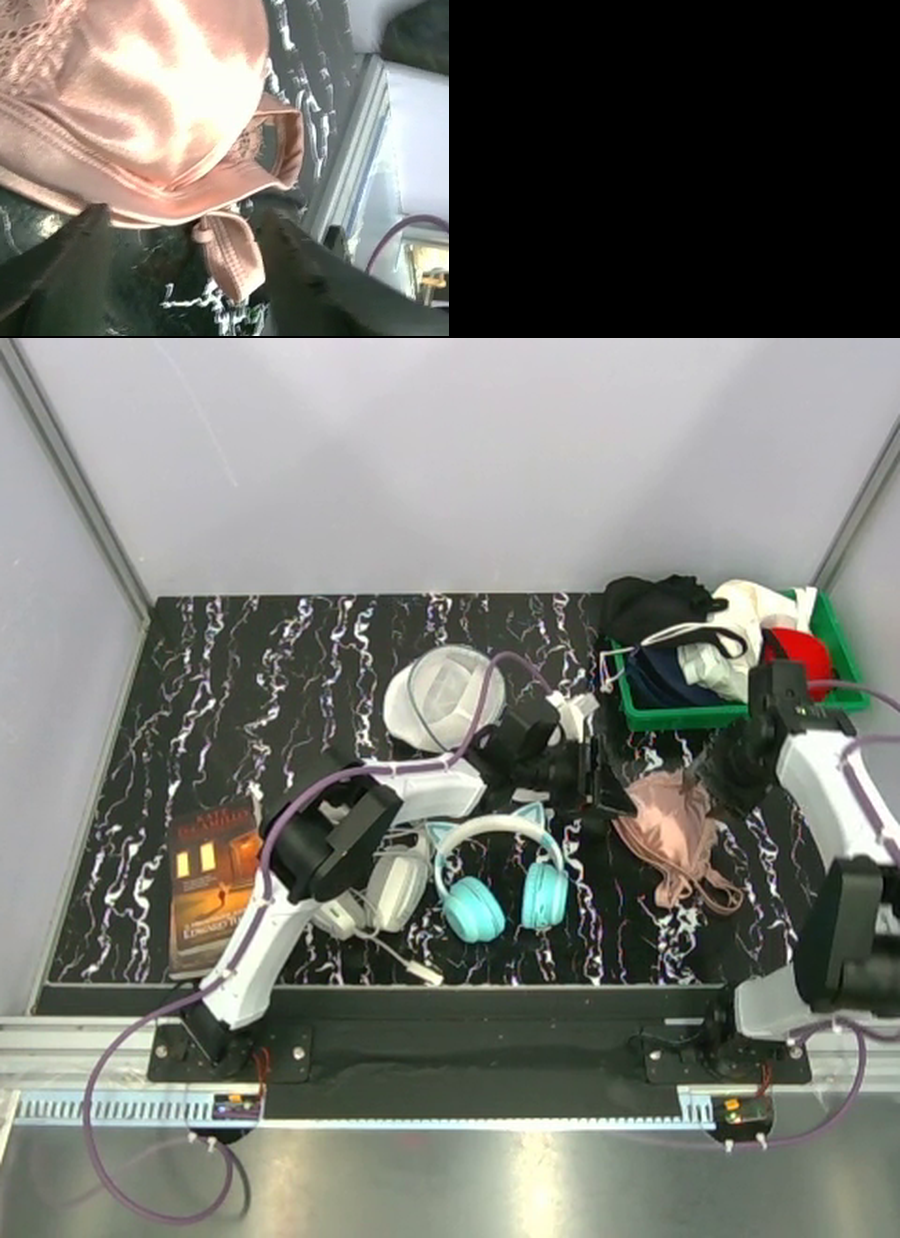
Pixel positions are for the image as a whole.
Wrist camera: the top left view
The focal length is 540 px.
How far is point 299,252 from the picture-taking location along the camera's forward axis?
0.106m

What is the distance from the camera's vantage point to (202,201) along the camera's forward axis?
0.214 metres

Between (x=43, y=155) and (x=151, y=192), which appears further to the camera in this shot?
(x=151, y=192)

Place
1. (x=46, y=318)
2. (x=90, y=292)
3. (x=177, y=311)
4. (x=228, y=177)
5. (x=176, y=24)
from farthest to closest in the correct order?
1. (x=177, y=311)
2. (x=228, y=177)
3. (x=176, y=24)
4. (x=90, y=292)
5. (x=46, y=318)

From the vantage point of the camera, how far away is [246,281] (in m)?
0.259

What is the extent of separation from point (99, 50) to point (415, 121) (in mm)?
569

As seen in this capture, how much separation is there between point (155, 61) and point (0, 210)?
6.8cm

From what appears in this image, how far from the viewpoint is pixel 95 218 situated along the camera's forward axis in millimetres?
125

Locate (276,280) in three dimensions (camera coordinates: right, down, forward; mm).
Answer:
(10, 22, 109)

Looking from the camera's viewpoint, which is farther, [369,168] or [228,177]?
[369,168]

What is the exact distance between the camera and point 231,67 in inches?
6.76

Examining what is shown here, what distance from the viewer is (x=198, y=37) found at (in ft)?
0.517

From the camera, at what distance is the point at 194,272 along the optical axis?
27.6 centimetres

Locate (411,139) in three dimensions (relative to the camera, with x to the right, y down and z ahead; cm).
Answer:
(22.6, -3.6, 66.8)

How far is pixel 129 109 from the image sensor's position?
0.482 ft

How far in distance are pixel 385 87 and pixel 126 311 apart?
0.476 metres

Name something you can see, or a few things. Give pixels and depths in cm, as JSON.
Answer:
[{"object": "bra", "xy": [123, 43], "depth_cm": 14.2}]

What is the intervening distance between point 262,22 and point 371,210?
44.8cm
